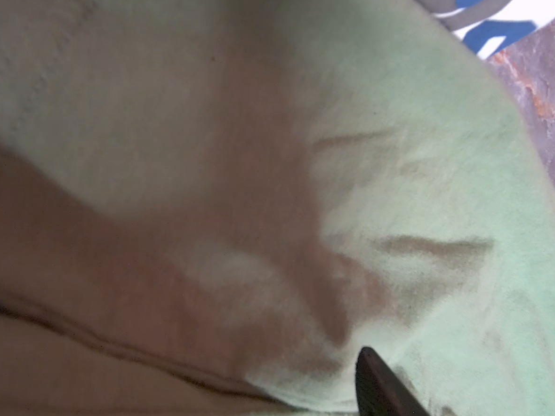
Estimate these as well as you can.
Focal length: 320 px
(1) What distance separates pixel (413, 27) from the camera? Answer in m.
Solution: Pixel (413, 27) sits about 0.10 m away.
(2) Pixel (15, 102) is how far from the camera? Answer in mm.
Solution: Around 68 mm.
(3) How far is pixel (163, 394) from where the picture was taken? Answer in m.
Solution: Around 0.09 m.
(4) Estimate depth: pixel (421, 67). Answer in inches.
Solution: Close to 4 in.
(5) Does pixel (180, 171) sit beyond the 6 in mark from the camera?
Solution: no
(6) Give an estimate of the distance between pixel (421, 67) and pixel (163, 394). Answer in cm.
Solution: Roughly 12 cm.
